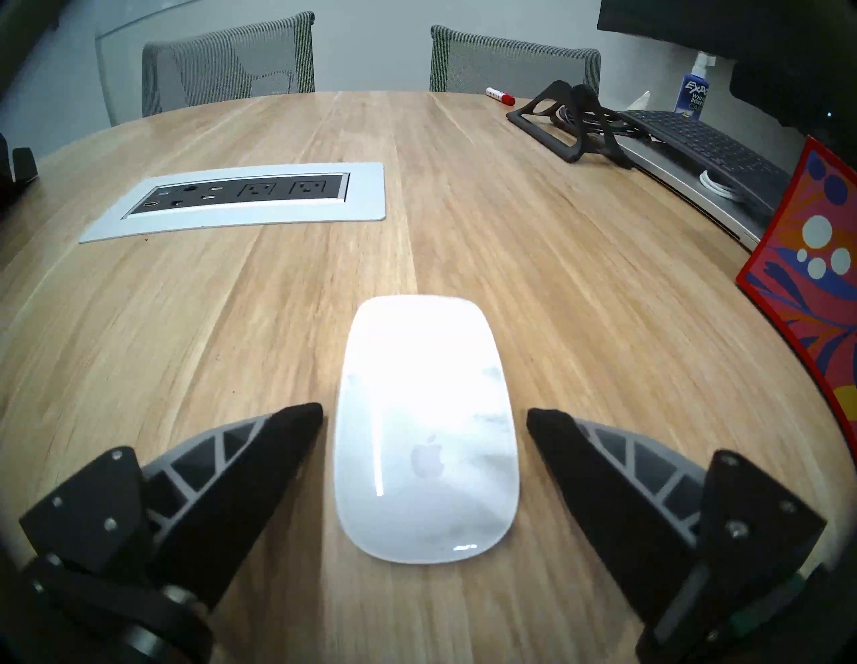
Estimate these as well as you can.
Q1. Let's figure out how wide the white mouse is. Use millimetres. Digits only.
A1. 58

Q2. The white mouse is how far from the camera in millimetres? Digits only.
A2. 101

